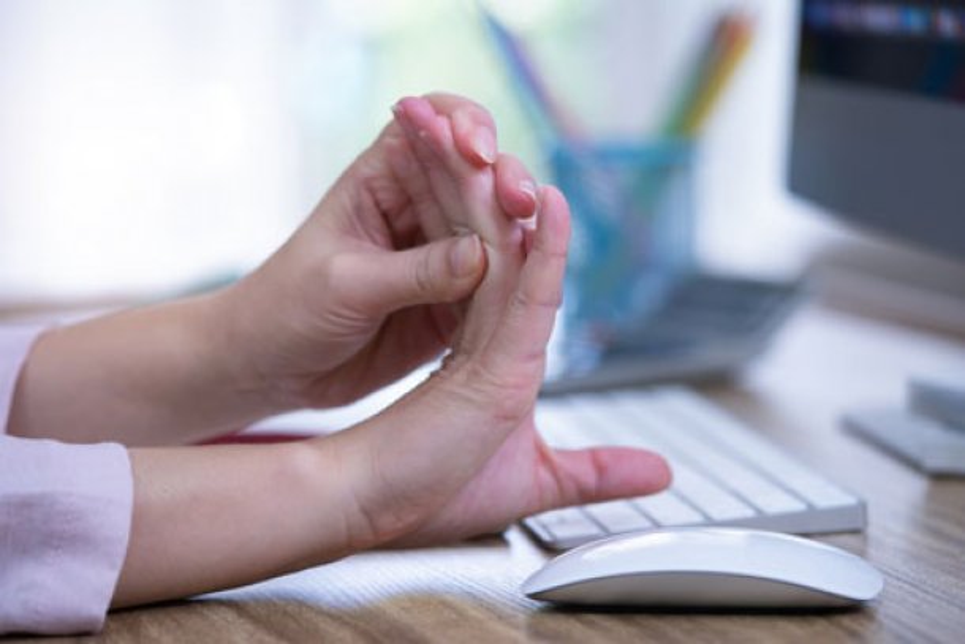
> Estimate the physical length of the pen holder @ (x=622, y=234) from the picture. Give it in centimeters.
I'd guess 11.5 centimetres.
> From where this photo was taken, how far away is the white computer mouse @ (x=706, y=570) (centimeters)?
Maybe 77.3 centimetres.
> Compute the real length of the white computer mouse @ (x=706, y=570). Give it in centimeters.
I'd say 10.9 centimetres.
